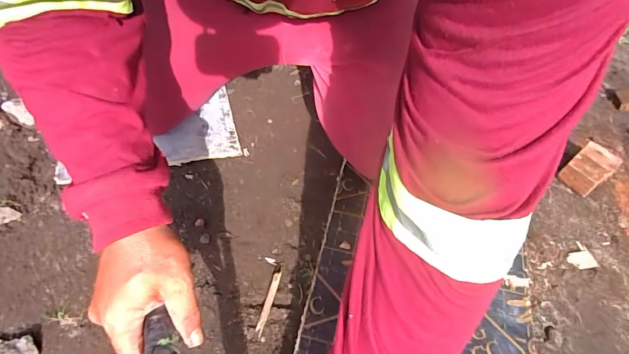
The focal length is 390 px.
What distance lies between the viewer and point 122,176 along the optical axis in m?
0.318

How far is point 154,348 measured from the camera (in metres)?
0.303

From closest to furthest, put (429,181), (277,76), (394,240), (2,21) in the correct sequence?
(429,181) → (394,240) → (2,21) → (277,76)

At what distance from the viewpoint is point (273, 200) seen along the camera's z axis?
0.573m

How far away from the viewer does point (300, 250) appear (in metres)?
0.531

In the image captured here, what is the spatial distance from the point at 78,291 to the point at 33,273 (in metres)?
0.064

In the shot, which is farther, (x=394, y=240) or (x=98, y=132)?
(x=98, y=132)

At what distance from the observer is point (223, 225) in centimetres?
54.7

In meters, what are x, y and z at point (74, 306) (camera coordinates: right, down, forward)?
(-0.276, 0.149, 0.468)

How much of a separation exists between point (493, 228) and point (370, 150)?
251 millimetres

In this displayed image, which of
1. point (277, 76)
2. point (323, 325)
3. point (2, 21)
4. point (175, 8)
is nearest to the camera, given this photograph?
point (2, 21)

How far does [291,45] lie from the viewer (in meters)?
0.470

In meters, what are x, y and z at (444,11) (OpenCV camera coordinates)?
(0.061, -0.077, 0.175)

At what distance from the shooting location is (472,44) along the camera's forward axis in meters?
0.166

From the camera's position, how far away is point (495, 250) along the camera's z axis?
22.5 cm

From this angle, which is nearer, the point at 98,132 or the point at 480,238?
the point at 480,238

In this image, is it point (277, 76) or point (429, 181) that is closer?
point (429, 181)

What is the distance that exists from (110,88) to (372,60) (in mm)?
258

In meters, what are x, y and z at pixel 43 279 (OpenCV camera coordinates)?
(-0.323, 0.123, 0.487)

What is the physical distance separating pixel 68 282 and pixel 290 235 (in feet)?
0.893

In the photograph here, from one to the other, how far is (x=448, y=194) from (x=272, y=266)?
350 millimetres

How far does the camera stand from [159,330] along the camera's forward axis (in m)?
0.316

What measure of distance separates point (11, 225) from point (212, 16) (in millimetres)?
373
